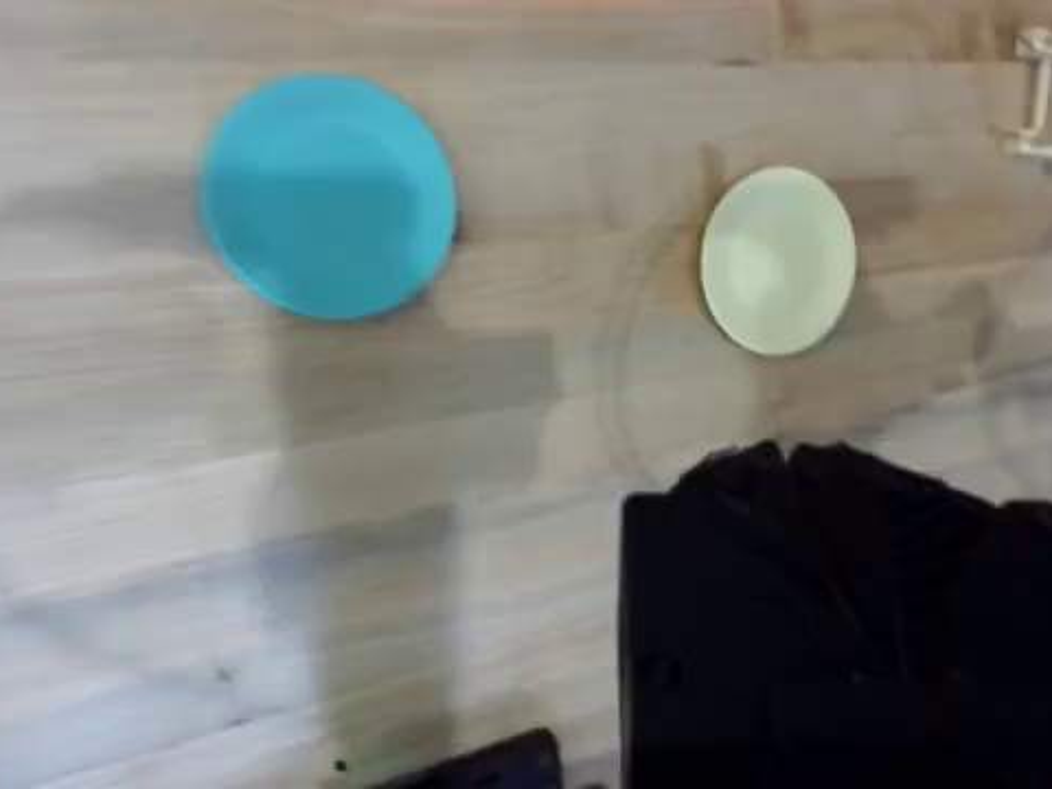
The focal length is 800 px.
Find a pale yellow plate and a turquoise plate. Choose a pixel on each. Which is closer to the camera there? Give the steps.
Pale yellow plate: at (779, 259), depth ~ 49.6 cm
Turquoise plate: at (329, 196), depth ~ 38.2 cm
Compare the depths: 38.2 < 49.6
Closer to the camera: turquoise plate
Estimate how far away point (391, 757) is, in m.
0.439
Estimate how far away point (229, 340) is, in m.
0.376
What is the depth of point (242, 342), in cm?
37.9
